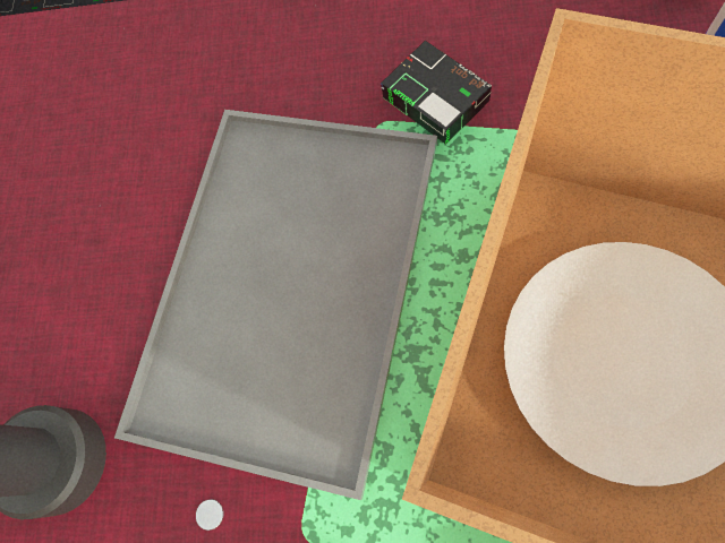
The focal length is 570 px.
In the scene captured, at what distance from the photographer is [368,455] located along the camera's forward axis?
0.398 m

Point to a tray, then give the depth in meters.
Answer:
(284, 301), 0.451 meters

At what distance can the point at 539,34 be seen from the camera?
19.77 inches

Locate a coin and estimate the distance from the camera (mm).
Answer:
[210, 514], 409 mm

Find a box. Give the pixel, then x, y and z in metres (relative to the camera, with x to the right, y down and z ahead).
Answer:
[436,92], at (0.061, -0.147, 0.471)

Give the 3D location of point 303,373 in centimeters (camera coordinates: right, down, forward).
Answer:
(-4.5, 7.7, 43.1)

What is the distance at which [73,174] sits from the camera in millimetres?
520

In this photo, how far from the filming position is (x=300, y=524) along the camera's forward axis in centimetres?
40.0

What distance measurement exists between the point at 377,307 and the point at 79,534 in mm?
274

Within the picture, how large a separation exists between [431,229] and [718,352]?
0.714ft

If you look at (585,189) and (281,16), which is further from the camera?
(281,16)

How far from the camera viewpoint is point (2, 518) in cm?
42.9

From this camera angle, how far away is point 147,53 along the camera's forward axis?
554mm

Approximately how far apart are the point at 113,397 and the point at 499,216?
337 millimetres

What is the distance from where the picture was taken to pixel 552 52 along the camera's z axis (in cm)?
29.7

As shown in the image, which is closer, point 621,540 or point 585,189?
point 621,540

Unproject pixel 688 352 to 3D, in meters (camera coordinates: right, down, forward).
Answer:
(0.225, 0.056, 0.396)

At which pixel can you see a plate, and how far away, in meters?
[623, 362], 0.399 meters

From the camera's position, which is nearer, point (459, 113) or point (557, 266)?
point (557, 266)

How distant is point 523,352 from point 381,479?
0.134m

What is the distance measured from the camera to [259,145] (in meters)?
0.500
